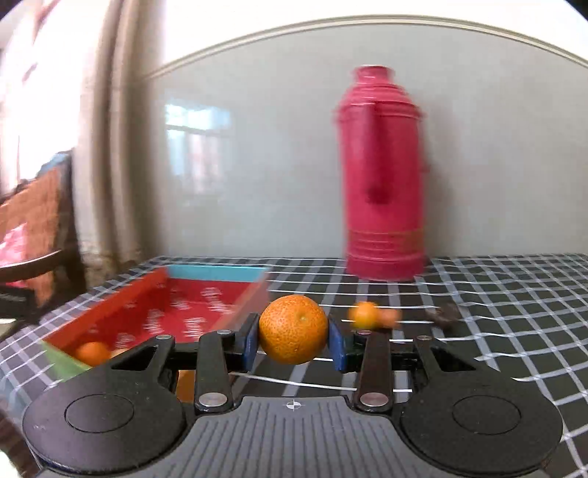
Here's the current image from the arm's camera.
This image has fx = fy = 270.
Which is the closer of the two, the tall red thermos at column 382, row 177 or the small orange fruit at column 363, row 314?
The small orange fruit
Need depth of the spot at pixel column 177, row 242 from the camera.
~27.7 in
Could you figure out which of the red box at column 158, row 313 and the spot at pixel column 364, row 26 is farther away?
The spot at pixel column 364, row 26
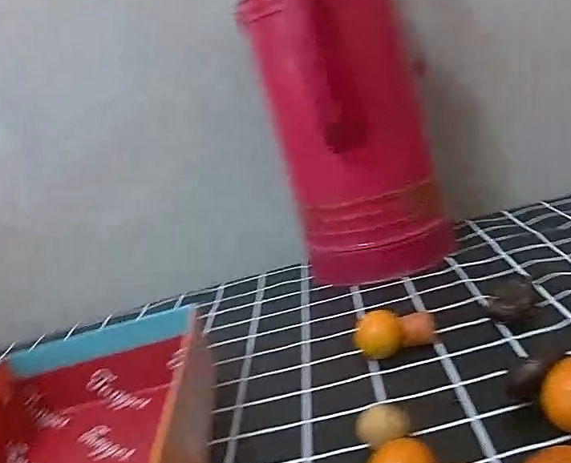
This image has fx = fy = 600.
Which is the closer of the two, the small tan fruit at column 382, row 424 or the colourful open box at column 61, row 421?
The small tan fruit
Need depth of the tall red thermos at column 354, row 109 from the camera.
~20.0 in
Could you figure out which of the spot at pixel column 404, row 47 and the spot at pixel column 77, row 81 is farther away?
The spot at pixel column 77, row 81
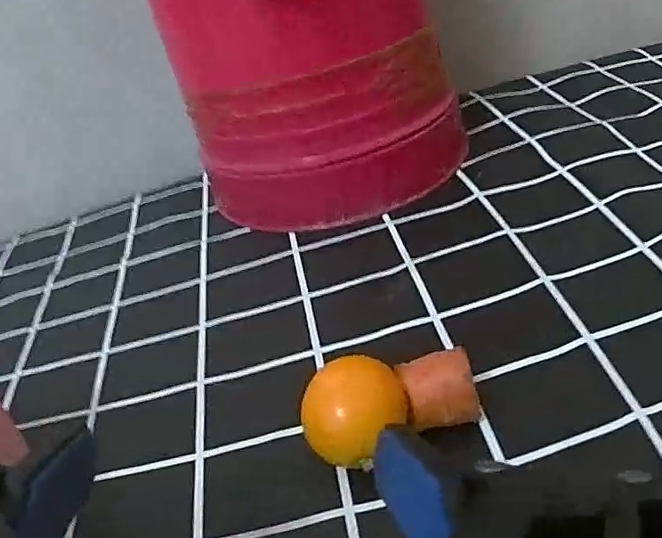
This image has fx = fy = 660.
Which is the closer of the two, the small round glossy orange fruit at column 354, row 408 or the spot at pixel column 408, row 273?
The small round glossy orange fruit at column 354, row 408
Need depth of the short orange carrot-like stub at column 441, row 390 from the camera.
~7.7 in
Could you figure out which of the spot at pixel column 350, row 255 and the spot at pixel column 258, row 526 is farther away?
The spot at pixel column 350, row 255
